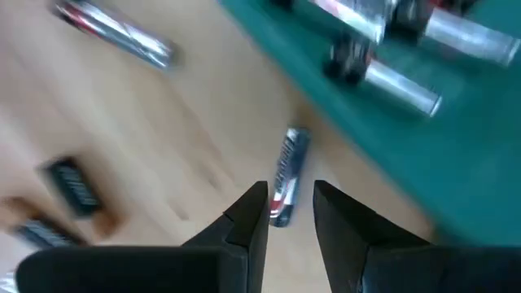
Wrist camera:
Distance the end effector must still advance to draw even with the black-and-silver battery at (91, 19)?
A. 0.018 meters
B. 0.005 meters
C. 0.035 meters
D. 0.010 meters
C
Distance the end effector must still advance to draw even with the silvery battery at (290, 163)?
0.023 meters
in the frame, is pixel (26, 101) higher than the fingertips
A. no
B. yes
B
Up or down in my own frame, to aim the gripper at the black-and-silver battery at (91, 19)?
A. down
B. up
B
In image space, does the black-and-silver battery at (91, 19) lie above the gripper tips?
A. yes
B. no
A
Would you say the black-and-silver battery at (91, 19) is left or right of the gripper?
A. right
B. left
B
